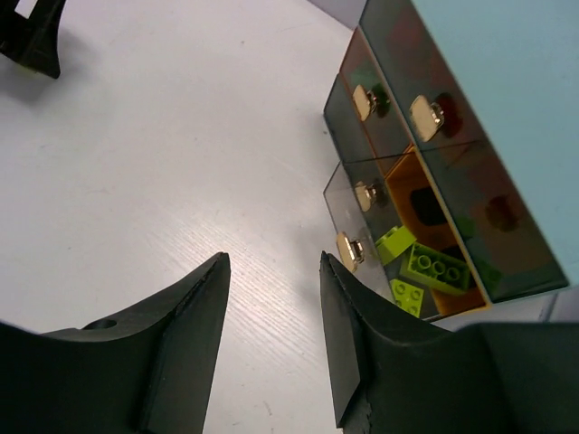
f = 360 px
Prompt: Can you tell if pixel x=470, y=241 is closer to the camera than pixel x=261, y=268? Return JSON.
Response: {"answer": true}

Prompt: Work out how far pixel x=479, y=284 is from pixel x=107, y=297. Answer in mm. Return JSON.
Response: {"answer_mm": 376}

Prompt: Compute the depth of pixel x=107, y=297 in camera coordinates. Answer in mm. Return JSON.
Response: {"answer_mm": 389}

